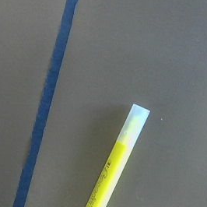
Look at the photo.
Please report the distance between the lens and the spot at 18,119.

31.8 centimetres.

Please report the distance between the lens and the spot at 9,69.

31.4 centimetres.

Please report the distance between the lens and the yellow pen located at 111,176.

31.8 centimetres.

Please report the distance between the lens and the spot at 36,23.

31.4 centimetres.

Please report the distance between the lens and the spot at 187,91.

32.9 centimetres.

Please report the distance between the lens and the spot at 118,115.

32.5 centimetres.

